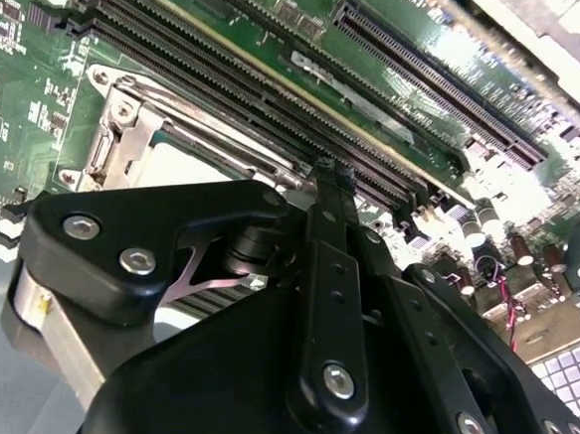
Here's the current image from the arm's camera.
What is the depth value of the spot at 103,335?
Approx. 69 mm.

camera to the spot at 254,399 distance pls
Approx. 61 mm.

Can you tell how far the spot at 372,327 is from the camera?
Approx. 89 mm.

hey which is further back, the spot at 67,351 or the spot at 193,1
The spot at 193,1.

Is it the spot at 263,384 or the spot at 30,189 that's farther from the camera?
The spot at 30,189.

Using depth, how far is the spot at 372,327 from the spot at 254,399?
Approx. 37 mm.

